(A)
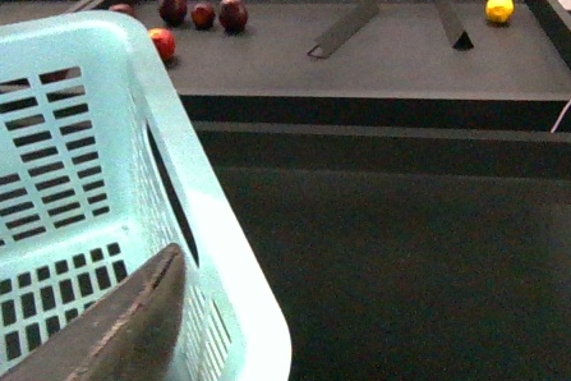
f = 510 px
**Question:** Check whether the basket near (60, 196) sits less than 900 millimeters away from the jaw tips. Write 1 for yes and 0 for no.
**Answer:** 1

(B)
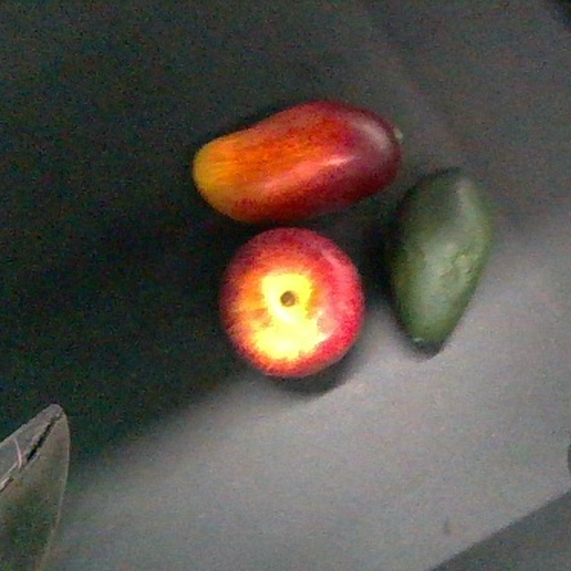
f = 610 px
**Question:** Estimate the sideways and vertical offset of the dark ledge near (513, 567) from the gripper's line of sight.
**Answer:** 122 millimeters right, 216 millimeters down

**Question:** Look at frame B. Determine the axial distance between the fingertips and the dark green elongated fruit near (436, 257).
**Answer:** 208 millimeters

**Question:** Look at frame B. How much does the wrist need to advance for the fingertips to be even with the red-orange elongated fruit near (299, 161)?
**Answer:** 247 millimeters

